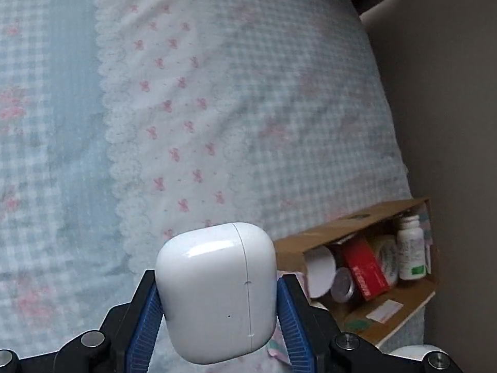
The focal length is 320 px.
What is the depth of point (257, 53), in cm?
45.1
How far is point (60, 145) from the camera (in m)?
0.314
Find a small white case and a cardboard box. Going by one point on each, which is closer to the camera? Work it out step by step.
Small white case: pixel (214, 275), depth: about 10.2 cm
Cardboard box: pixel (374, 221), depth: about 39.0 cm
Comparison: 10.2 < 39.0
Closer: small white case
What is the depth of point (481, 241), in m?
0.606
